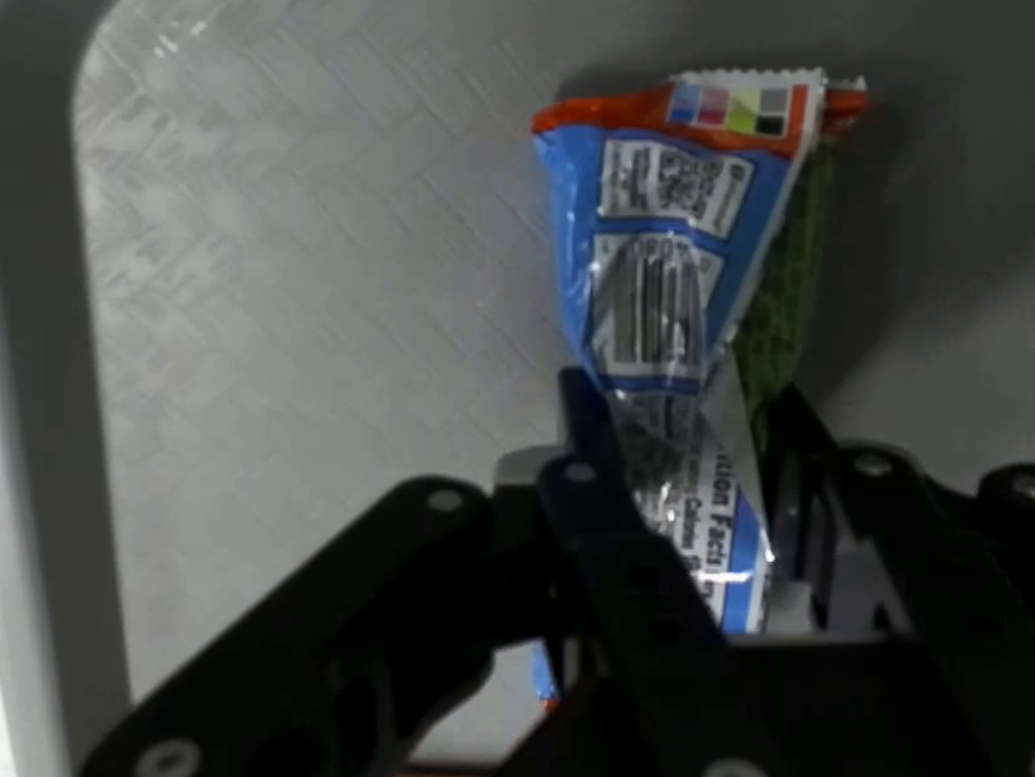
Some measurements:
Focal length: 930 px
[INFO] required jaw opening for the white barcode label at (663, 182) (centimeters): 1.0
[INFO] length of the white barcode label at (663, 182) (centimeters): 2.2
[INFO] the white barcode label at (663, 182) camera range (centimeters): 14.3
